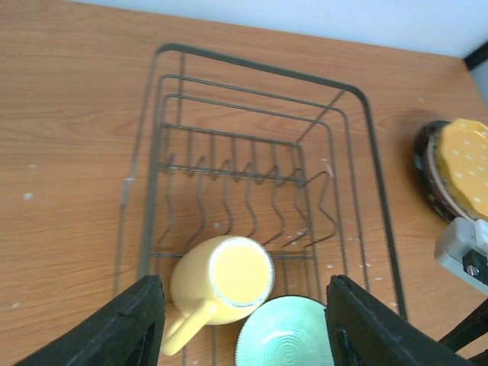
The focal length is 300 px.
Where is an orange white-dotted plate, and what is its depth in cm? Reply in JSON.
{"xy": [461, 146], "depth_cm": 49.8}
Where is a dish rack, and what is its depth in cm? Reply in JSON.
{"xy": [258, 145], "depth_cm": 43.3}
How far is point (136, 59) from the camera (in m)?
0.418
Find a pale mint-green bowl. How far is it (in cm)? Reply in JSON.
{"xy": [285, 333], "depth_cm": 30.7}
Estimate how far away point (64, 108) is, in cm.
36.0
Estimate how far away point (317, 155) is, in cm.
46.2
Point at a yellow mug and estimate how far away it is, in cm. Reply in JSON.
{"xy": [223, 278], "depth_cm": 23.1}
